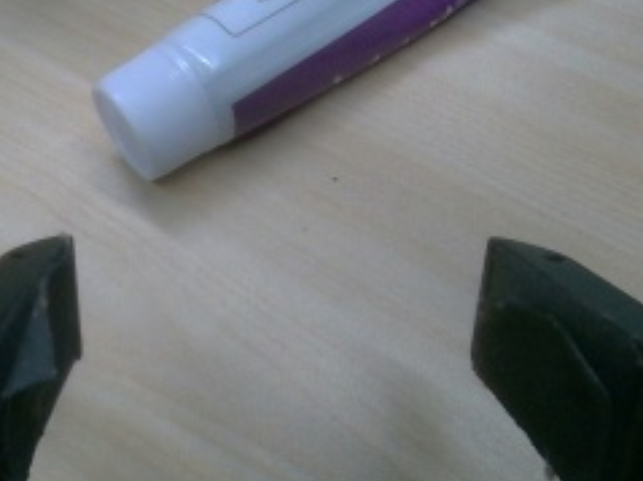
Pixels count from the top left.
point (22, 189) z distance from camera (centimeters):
14.3
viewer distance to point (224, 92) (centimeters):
13.4
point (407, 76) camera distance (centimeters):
17.3
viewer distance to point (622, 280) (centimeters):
14.9
